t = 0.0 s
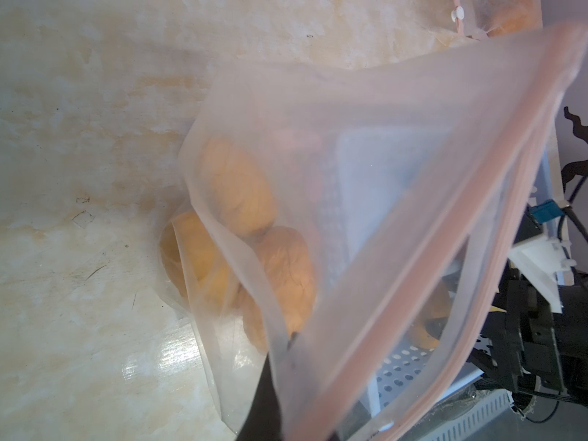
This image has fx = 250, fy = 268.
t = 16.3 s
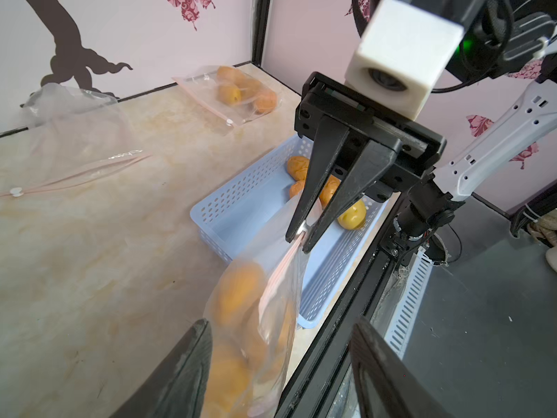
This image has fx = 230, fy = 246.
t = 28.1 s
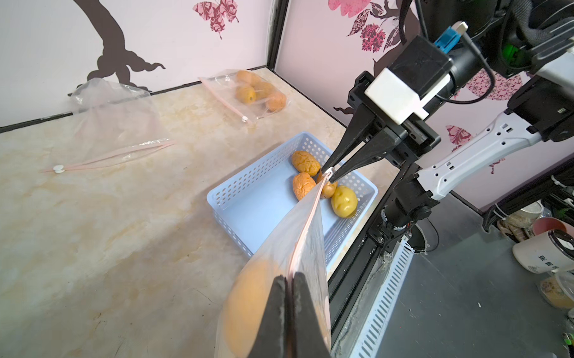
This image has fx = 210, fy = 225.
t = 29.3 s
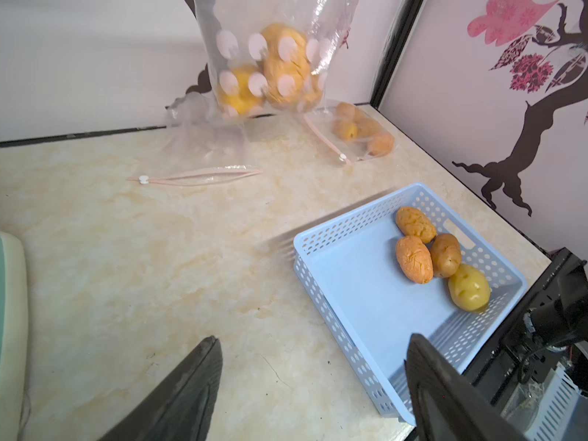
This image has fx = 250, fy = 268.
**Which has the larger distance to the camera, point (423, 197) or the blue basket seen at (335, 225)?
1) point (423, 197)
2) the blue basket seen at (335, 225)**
1

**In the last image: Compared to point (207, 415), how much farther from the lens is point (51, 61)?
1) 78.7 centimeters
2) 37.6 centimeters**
2

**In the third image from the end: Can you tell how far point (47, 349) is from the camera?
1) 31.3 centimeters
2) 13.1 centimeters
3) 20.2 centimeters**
1

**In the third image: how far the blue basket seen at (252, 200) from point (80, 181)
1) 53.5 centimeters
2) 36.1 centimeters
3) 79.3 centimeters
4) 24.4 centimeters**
2

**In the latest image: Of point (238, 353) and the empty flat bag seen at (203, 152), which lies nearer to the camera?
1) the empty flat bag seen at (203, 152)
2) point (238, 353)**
2

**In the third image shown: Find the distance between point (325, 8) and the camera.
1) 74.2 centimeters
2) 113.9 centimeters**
1

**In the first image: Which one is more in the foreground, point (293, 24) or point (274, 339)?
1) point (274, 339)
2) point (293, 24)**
1

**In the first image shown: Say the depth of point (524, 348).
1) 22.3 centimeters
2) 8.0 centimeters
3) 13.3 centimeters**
1

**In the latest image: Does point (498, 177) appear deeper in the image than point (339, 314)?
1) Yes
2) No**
1

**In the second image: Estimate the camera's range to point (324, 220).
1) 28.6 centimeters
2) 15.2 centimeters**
2

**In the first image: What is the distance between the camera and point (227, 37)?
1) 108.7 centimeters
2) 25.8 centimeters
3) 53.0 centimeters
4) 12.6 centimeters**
2

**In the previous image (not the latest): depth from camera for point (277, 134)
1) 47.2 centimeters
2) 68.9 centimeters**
2

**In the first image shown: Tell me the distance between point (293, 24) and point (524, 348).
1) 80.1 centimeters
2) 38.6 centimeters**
2

